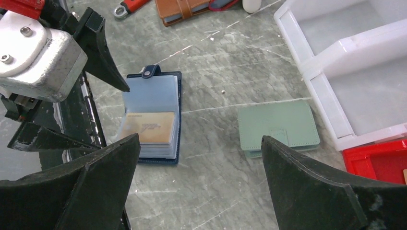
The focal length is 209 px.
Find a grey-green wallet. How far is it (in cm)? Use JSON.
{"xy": [278, 126], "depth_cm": 29.3}
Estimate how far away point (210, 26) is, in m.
0.405
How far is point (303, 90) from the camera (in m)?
0.335
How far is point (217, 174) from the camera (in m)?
0.317
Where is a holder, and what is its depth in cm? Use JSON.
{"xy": [153, 98], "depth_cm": 35.0}
